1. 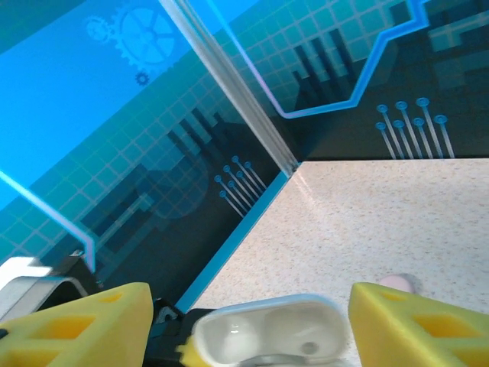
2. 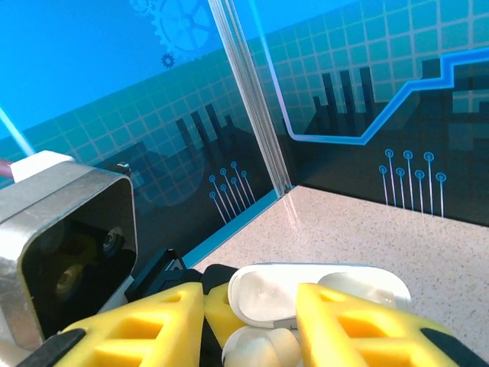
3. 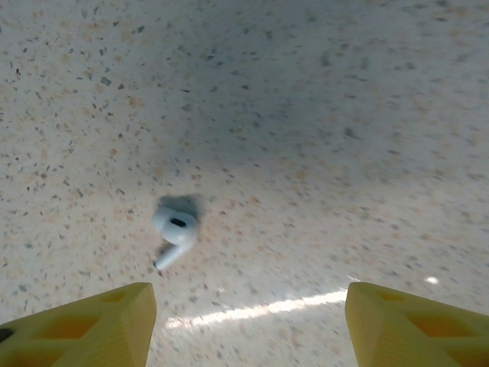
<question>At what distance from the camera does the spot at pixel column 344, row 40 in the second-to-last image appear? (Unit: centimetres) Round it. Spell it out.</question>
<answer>fifty-four centimetres</answer>
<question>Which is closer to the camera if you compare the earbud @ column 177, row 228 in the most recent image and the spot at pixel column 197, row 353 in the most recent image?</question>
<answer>the earbud @ column 177, row 228 in the most recent image</answer>
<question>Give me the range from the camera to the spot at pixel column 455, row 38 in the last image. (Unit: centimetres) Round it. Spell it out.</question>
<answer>twelve centimetres</answer>
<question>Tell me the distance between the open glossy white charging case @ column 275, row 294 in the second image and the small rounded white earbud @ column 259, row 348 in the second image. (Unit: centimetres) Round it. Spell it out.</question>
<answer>two centimetres</answer>
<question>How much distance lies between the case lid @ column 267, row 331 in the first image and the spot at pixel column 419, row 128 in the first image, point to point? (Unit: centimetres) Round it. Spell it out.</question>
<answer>fifty-six centimetres</answer>
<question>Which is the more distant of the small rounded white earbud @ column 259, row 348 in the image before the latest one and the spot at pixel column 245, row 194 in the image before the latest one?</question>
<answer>the spot at pixel column 245, row 194 in the image before the latest one</answer>
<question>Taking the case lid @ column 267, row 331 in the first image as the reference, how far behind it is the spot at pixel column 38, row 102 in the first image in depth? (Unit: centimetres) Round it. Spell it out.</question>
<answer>forty-five centimetres</answer>
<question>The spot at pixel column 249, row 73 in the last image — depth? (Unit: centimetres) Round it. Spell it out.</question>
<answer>thirteen centimetres</answer>
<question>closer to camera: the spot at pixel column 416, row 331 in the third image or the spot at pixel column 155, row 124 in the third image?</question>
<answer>the spot at pixel column 416, row 331 in the third image</answer>
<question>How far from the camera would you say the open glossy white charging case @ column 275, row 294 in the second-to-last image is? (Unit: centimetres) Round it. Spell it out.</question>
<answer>eleven centimetres</answer>
